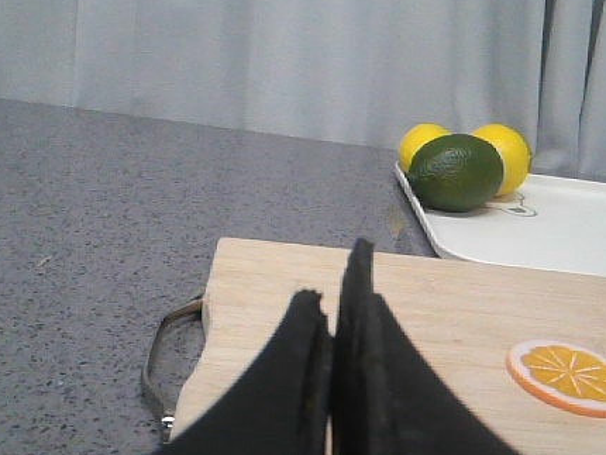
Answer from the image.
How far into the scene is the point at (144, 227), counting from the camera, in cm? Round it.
47
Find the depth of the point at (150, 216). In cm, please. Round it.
49
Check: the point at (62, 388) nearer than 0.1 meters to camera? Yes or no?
no
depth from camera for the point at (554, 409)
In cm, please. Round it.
29
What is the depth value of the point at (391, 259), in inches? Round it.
17
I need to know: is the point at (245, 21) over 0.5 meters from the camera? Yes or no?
yes
